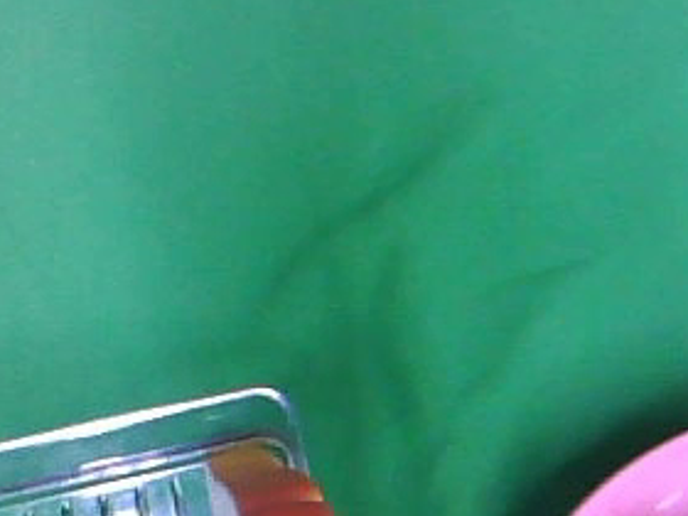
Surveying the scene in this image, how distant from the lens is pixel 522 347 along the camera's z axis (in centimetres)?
38.2

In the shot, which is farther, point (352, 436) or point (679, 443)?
point (352, 436)

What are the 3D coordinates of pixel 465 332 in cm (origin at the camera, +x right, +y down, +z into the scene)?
(3.8, 2.4, 38.2)

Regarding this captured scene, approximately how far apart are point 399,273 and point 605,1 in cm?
11.4

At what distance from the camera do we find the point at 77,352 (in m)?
0.375

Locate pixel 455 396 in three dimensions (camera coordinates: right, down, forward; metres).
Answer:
(0.035, 0.043, 0.379)

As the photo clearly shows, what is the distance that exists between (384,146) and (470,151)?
0.028m

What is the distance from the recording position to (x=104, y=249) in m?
0.379

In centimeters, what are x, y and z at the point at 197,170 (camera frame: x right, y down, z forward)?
(-4.6, -2.8, 38.3)

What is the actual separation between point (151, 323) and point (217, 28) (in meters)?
0.096

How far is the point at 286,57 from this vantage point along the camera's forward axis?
15.28 inches

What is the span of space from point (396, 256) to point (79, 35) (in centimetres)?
12.3

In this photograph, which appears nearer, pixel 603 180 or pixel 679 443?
pixel 679 443

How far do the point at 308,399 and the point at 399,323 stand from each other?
3.7 cm

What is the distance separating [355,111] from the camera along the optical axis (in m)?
0.387

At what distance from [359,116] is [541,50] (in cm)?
6.4

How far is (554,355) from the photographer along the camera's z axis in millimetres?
382

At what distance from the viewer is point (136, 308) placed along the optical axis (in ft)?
1.238

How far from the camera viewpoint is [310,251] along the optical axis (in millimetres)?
382

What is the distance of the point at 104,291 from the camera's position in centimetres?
37.7
